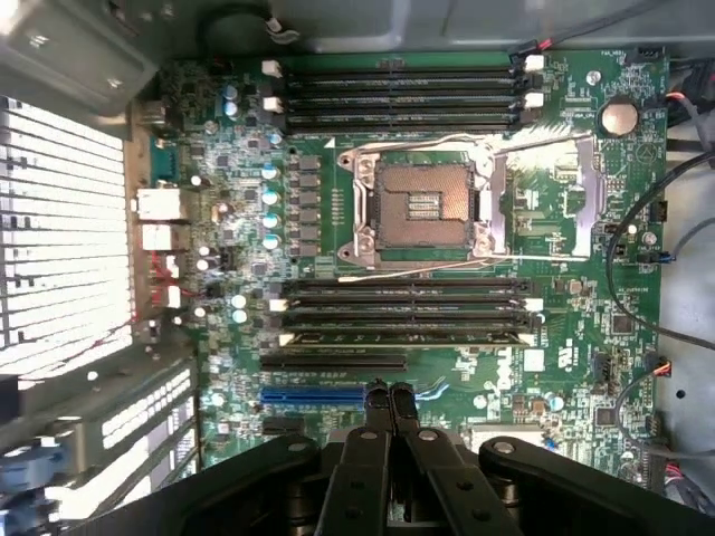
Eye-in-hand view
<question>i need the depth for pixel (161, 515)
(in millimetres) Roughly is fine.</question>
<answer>75</answer>
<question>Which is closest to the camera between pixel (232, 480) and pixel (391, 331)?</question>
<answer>pixel (232, 480)</answer>
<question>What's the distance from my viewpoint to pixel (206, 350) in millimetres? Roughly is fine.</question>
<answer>278</answer>
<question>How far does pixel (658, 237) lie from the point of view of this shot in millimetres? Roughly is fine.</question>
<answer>259</answer>
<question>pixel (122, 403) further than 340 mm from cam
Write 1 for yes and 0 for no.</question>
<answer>0</answer>
